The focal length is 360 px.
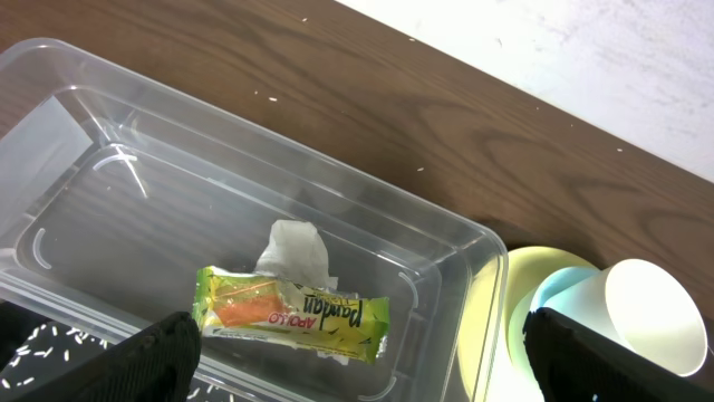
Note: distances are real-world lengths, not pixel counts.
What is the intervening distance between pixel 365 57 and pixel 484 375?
1.120ft

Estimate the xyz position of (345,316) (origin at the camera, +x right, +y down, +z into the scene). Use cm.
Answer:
(-1.0, 7.5, 23.8)

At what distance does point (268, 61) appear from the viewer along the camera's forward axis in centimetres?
37.9

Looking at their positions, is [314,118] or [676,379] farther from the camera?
[314,118]

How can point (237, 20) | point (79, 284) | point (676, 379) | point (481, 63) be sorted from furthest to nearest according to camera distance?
point (481, 63), point (237, 20), point (79, 284), point (676, 379)

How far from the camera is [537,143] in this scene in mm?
412

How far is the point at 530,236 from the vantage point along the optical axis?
35.8 centimetres

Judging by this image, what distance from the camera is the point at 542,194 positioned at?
383 mm

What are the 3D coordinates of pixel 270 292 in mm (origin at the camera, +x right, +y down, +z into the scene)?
(-61, 61, 246)

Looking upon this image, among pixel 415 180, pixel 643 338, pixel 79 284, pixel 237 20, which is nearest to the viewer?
pixel 643 338

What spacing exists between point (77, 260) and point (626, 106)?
1.820 feet

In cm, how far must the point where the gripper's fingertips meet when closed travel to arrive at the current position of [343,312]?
14.9

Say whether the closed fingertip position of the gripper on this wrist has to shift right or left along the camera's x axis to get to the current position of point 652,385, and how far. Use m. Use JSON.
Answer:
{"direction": "right", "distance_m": 0.048}

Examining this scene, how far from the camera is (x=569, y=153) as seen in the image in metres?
0.42

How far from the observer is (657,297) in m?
0.25

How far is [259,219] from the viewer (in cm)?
30.4

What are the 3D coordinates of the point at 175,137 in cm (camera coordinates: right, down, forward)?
(-14.1, -4.9, 27.5)

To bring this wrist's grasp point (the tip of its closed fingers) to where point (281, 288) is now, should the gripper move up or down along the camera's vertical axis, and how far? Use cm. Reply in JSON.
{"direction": "down", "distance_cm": 2.6}

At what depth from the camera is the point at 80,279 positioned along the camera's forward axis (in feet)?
0.84

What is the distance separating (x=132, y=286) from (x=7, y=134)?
0.12m

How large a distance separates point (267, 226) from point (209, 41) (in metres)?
0.21

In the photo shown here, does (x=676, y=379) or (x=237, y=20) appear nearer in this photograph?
(x=676, y=379)

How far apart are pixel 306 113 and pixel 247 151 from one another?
4.97 inches

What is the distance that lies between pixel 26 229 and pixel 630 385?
354 millimetres

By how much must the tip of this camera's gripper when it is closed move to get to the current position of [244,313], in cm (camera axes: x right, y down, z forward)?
(-7.6, 4.0, 14.5)

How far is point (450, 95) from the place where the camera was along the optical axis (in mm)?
414

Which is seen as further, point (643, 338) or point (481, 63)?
point (481, 63)
